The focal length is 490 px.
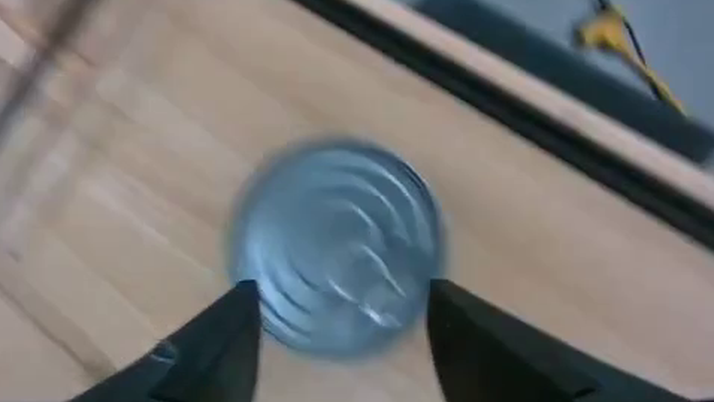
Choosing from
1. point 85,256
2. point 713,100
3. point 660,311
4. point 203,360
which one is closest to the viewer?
point 203,360

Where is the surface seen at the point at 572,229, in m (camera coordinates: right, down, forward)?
(0.087, 0.012, 0.207)

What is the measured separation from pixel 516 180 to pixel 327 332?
4.04 inches

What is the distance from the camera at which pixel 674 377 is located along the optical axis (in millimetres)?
193

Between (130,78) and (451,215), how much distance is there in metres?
0.179

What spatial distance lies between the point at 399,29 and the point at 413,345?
14.4 cm

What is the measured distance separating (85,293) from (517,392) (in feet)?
0.748

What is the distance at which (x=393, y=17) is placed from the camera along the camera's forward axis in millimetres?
236

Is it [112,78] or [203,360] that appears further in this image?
[112,78]

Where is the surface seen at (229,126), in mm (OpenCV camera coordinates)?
(-63, -37, 236)

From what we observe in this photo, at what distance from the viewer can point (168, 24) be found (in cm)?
25.2

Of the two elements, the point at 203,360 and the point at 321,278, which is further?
the point at 321,278

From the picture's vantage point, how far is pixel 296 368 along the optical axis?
212 mm

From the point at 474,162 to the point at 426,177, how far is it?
0.069ft

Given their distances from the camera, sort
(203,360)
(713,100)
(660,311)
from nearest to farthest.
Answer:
(203,360), (660,311), (713,100)

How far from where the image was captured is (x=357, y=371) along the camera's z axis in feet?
0.682

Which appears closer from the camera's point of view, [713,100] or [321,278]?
[321,278]

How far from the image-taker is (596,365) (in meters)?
0.071

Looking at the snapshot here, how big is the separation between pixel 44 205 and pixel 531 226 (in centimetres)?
24.3

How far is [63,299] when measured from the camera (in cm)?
23.3

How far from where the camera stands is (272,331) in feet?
0.691

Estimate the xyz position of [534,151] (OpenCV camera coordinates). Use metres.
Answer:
(0.074, -0.021, 0.215)

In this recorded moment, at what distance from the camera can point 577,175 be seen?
211 millimetres
